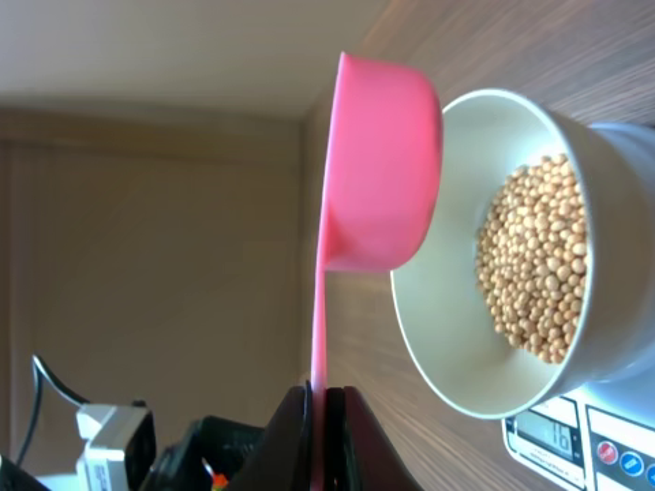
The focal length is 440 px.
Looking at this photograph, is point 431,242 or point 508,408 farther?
point 431,242

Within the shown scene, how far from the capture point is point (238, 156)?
0.990 m

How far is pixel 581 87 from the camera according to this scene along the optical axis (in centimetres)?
28.3

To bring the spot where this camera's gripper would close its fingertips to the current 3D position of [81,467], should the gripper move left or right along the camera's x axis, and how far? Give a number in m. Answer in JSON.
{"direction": "left", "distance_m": 0.141}

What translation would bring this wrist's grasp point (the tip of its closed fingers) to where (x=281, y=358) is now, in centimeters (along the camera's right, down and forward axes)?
(-10.2, 21.8, 90.0)

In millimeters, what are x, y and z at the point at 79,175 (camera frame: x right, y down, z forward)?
(-523, -148, 927)

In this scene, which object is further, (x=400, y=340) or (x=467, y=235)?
(x=400, y=340)

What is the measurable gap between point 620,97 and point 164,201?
87.6cm

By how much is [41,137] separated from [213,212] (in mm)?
382

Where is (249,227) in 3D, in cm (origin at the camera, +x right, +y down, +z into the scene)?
(-17.5, -4.1, 99.0)

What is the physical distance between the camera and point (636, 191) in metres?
0.183

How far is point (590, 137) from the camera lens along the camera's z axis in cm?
18.6

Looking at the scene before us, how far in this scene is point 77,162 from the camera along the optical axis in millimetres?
926

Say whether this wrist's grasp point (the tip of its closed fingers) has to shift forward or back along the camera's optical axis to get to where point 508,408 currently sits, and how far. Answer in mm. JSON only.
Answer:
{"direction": "forward", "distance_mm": 112}

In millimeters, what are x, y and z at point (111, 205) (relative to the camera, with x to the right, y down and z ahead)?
(-461, -86, 937)

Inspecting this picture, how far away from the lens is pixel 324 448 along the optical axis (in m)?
0.080

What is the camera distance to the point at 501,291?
0.281m

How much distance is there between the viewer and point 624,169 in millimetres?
185

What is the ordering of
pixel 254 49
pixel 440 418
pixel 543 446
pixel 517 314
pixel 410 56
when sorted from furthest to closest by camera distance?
1. pixel 254 49
2. pixel 410 56
3. pixel 440 418
4. pixel 543 446
5. pixel 517 314

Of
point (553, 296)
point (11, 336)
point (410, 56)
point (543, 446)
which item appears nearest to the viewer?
point (553, 296)

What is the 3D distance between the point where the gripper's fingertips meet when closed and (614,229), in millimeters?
135

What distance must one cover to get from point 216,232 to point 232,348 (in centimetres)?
25.8

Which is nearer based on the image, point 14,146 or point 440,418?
point 440,418

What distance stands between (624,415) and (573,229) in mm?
101

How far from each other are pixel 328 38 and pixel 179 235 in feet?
1.725

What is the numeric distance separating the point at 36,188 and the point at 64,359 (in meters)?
0.359

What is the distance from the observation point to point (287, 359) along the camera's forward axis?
99.7cm
